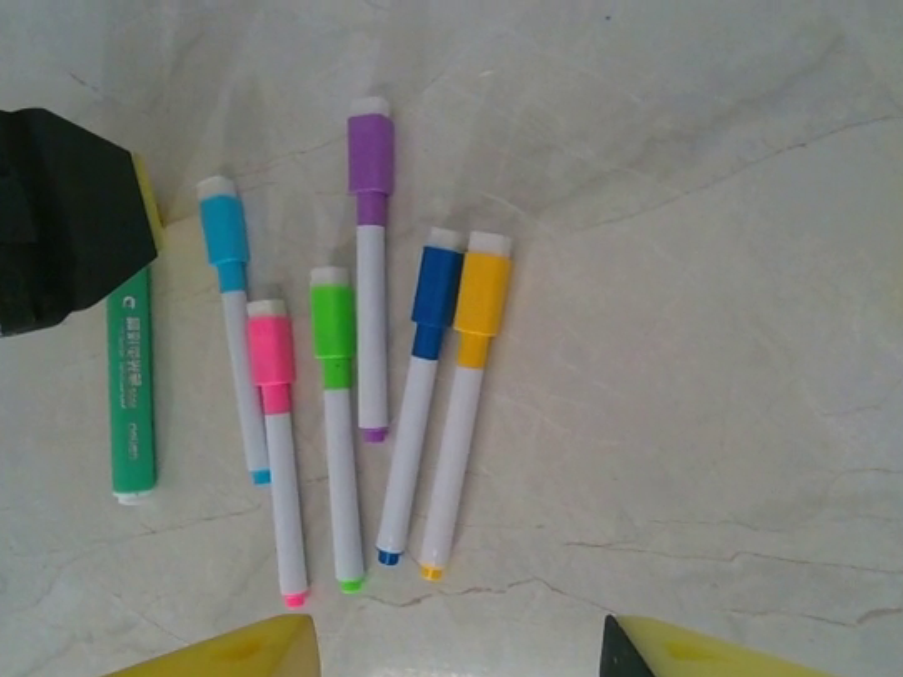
Q1. With a reach of 300 mm from the fingertips, would the gripper be unable to touch the light-blue pen at (237, 334) without moving the arm?
A: No
B: Yes
A1. A

Q2. With the gripper camera fixed, should the green pen at (134, 402) be shifted right or left to centre it horizontally?
A: left
B: right
A2. B

